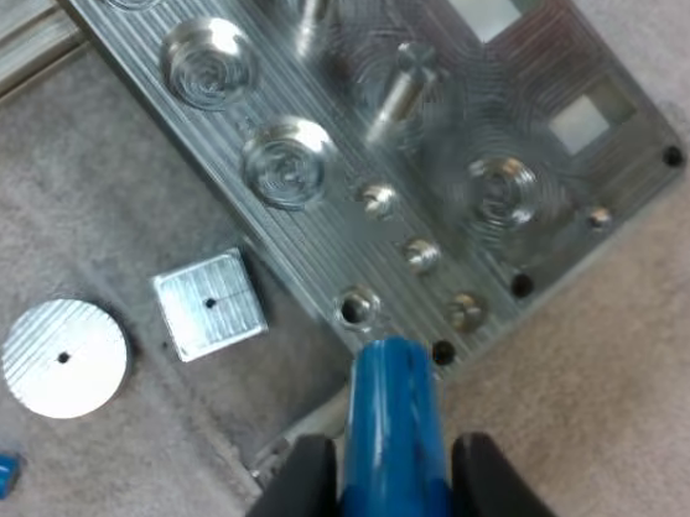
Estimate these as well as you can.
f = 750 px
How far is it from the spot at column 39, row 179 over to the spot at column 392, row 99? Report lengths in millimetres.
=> About 169 mm.
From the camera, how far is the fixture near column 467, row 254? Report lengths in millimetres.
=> Depth: 321 mm.
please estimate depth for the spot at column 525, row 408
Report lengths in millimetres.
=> Estimated at 375 mm.
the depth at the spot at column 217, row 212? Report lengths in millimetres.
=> I'd say 365 mm.
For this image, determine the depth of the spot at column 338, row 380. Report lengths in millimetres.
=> I'd estimate 362 mm.
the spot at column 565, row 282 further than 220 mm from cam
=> yes
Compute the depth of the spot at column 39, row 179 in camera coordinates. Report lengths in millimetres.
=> Looks like 354 mm.
